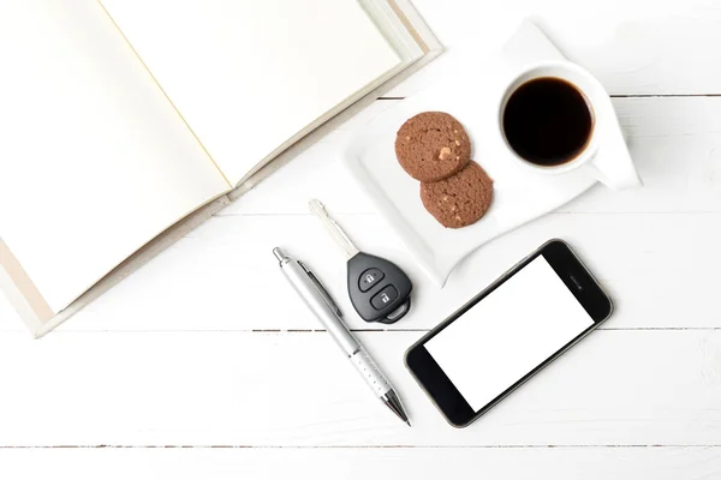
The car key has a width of three centimetres.
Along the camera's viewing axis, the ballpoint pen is sixty-three centimetres out.
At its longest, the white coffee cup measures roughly nine centimetres.
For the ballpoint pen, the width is one centimetre.
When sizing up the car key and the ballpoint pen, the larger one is the ballpoint pen.
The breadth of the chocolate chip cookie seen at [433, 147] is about four centimetres.
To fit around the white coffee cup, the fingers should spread six centimetres.
